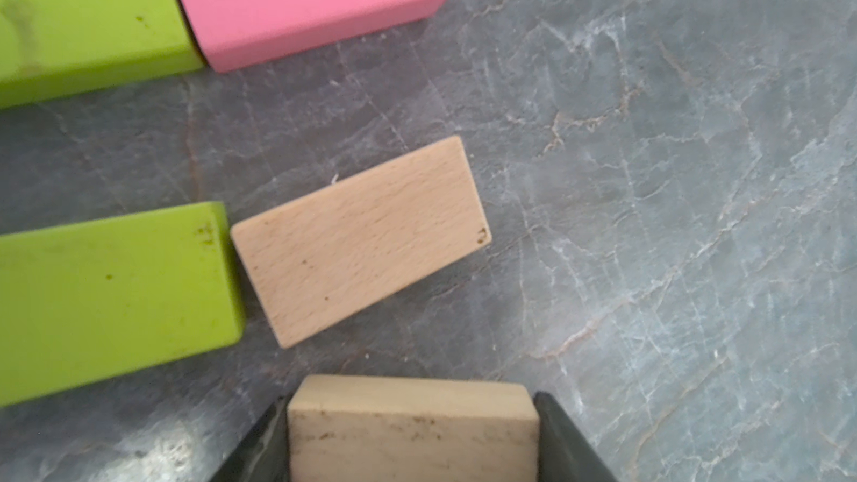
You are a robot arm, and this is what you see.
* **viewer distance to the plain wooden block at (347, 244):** 3.4 inches
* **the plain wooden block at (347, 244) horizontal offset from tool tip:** left: 0.6 inches
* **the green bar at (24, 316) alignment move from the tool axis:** left: 2.9 inches, up: 1.6 inches
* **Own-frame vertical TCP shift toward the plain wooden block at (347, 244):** up
